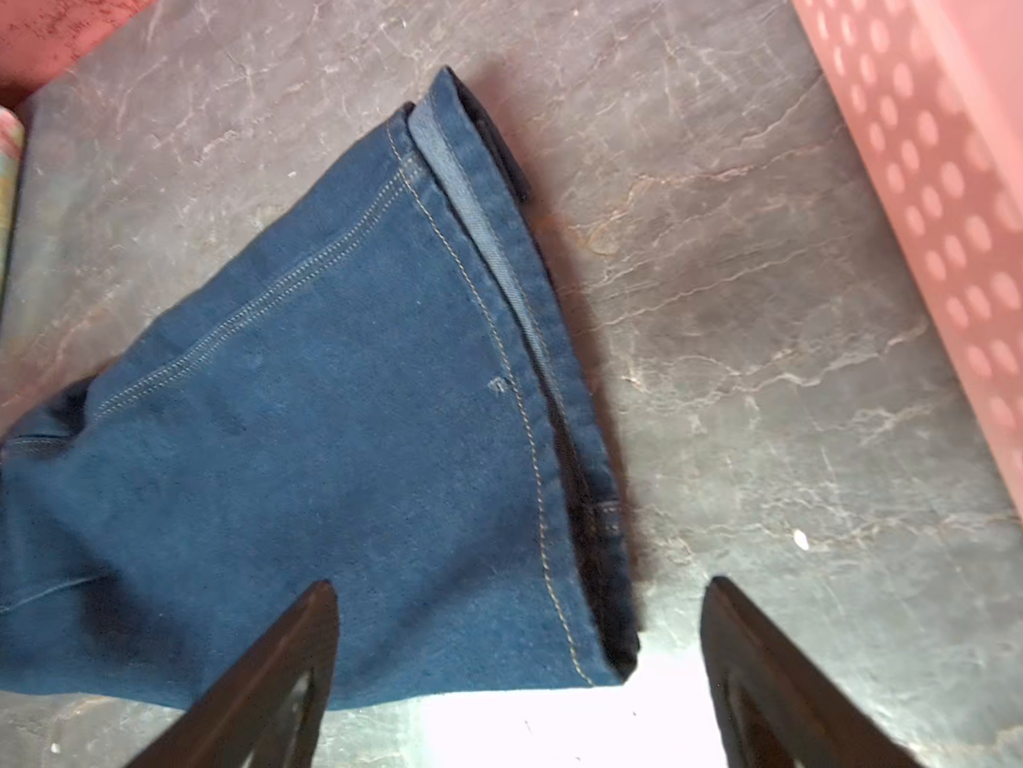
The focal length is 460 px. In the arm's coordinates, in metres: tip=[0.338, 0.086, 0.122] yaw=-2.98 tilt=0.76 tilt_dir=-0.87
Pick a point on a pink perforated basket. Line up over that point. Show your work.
Pink perforated basket: at (1004, 228)
Where the gripper would land: (630, 521)
Error right in the picture ≈ 0.101 m
Error up in the picture ≈ 0.078 m
Picture right, in the arm's axes = (cos(yaw), sin(yaw)) = (cos(-2.98), sin(-2.98)) = (-0.987, -0.161)
Picture up, in the arm's axes = (-sin(yaw), cos(yaw)) = (0.161, -0.987)
Move = error right × picture right + error up × picture up = 0.101 × (-0.987, -0.161) + 0.078 × (0.161, -0.987) = (-0.087, -0.093) m
Target = tip + move = (0.338, 0.086) + (-0.087, -0.093) = (0.251, -0.007) m
Distance to move = √((-0.087)² + (-0.093)²) = 0.127 m
Lined up before moving (within 0.02 m)? 0.127 ≥ 0.02, so no
